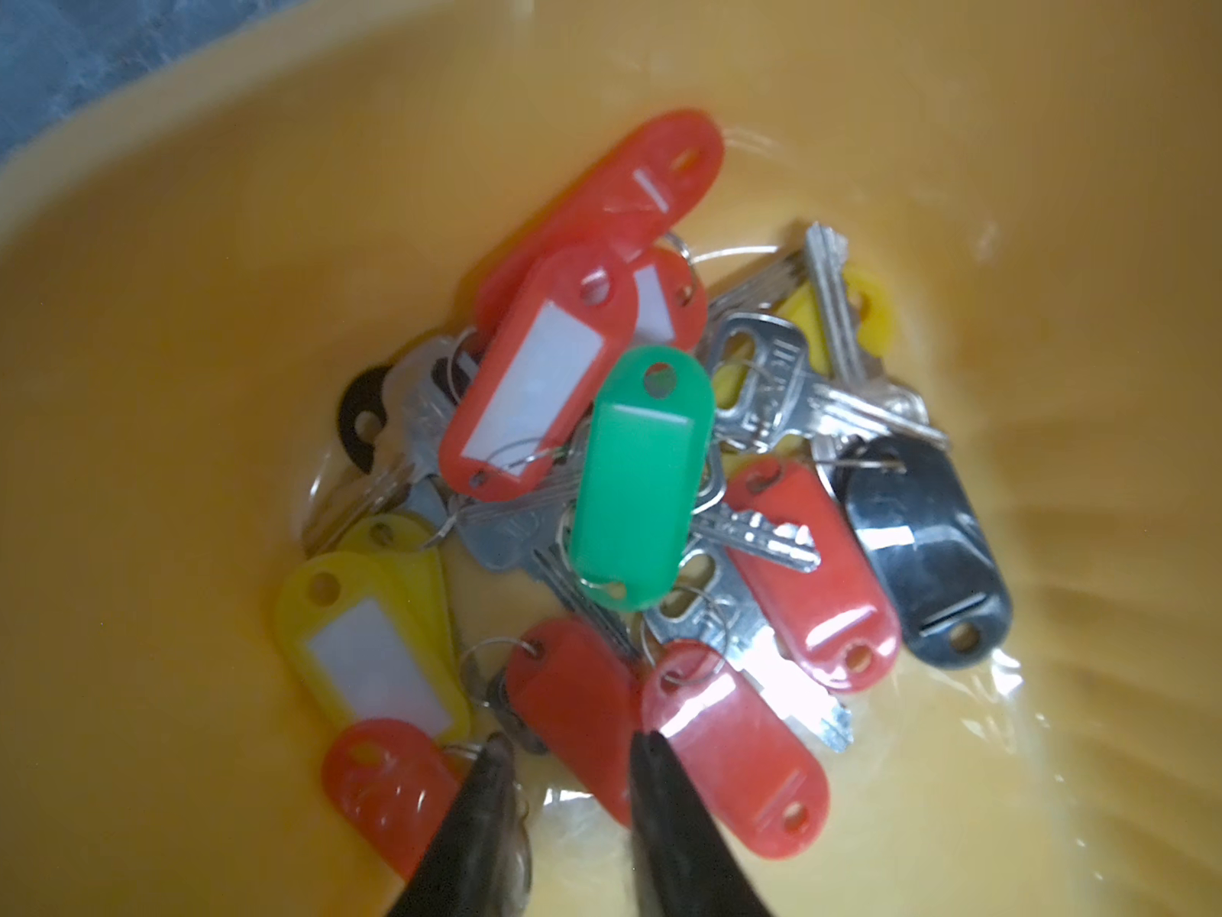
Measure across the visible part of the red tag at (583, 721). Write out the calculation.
Physical size ~ 2.2 cm
Edges: (550, 752), (634, 675)
Size in the image = sqrt((634 - 550)**2 + (752 - 675)**2) = 114 px
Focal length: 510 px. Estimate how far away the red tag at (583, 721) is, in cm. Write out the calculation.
Depth = focal length * physical size / size in the image = 510 * 2.2 / 114 = 9.8 cm
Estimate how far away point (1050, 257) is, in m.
0.080
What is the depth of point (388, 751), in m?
0.099
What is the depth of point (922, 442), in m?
0.103
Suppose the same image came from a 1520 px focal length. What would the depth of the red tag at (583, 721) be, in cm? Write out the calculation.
Depth = focal length * physical size / size in the image = 1520 * 2.2 / 114 = 29.3 cm
